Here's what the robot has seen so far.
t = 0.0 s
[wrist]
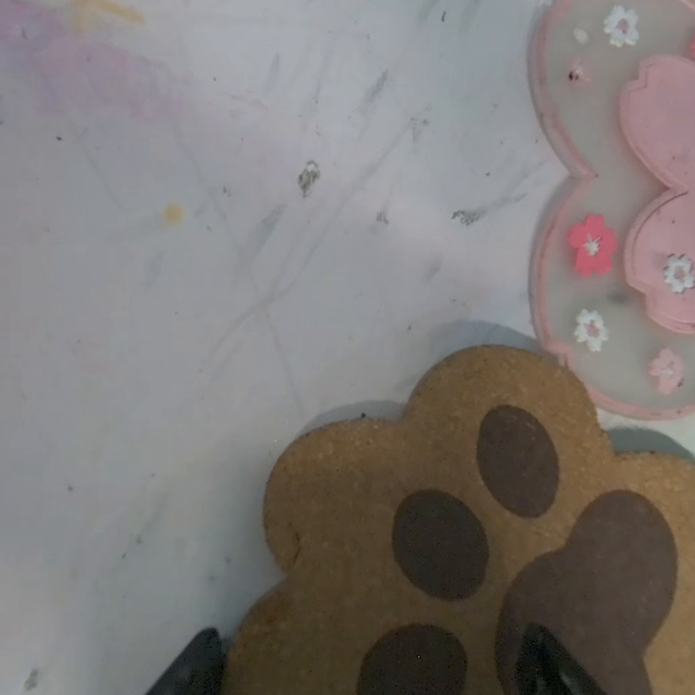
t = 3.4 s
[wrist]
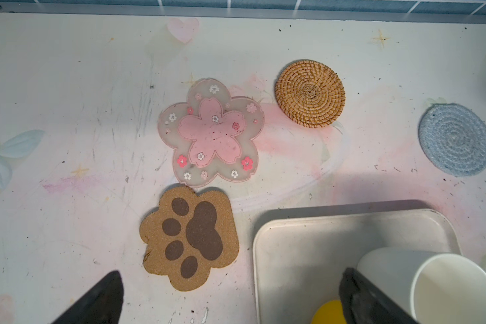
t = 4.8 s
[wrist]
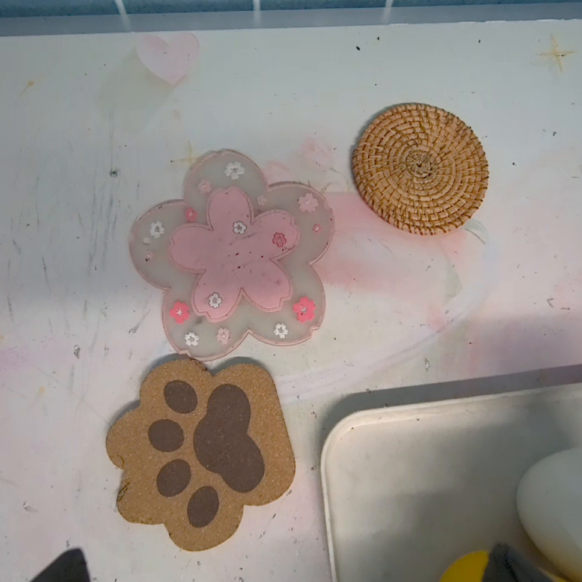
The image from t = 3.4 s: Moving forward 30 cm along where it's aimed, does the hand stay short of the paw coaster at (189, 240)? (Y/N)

N

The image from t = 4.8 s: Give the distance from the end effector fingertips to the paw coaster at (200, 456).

~19.5 cm

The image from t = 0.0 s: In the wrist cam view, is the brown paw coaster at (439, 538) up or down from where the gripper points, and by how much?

up by 0.9 cm

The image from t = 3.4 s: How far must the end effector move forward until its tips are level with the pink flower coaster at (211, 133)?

~23.8 cm

